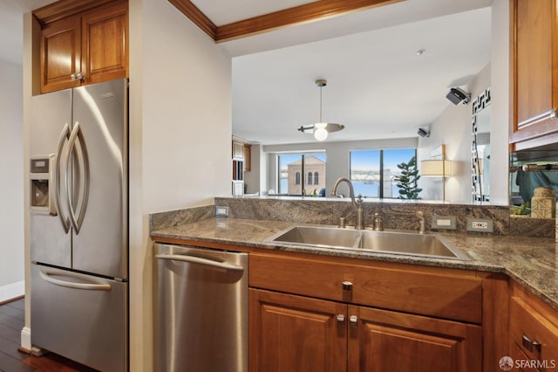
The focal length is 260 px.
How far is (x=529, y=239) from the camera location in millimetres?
1365

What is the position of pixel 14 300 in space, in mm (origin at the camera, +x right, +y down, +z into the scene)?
(-2603, 1128, 2590)

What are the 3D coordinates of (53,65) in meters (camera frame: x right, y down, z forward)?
(-1.54, -0.82, 1.79)

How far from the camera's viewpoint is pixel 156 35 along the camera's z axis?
1.55 metres

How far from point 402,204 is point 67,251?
2107 millimetres

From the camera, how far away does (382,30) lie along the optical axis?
2109 millimetres

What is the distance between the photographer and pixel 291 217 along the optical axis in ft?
6.20

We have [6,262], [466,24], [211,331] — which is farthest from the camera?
[6,262]

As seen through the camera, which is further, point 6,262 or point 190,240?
point 6,262

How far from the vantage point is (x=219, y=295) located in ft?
4.39

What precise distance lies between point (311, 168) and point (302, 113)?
12.6ft

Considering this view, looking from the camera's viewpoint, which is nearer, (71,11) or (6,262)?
(71,11)

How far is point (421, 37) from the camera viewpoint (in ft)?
7.23

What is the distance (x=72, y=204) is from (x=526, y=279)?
2185 mm

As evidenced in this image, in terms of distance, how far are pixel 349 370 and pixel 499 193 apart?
132 centimetres

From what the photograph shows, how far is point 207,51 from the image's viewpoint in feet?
6.57

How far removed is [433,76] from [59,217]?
3.73 m

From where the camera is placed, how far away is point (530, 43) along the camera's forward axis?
1186mm

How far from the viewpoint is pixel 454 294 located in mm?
990

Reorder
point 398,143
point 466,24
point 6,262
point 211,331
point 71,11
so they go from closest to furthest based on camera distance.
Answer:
point 211,331, point 71,11, point 466,24, point 6,262, point 398,143

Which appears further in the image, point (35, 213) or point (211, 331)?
point (35, 213)

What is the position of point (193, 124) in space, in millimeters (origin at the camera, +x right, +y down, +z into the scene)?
(-608, -435, 1863)

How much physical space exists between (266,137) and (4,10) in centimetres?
563
